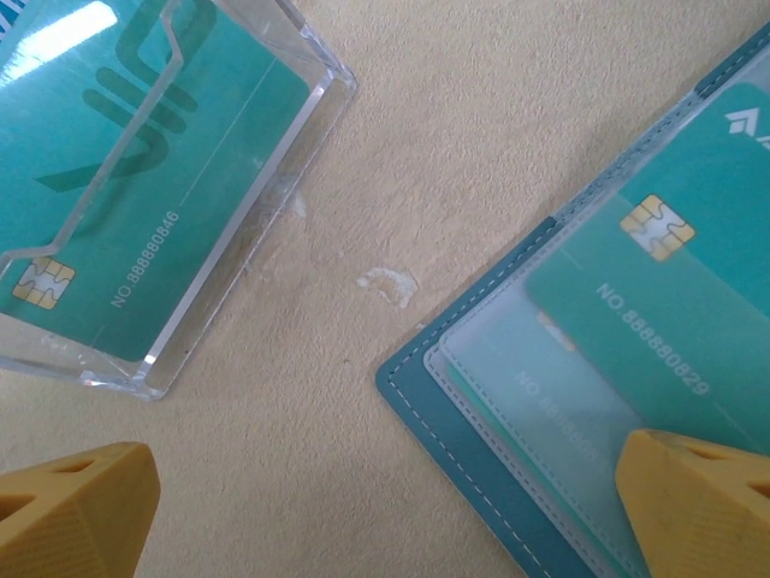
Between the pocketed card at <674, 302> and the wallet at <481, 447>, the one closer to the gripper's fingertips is the wallet.
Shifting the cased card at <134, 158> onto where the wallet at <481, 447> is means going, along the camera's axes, 80 millimetres right, 66 millimetres down and 3 millimetres back.
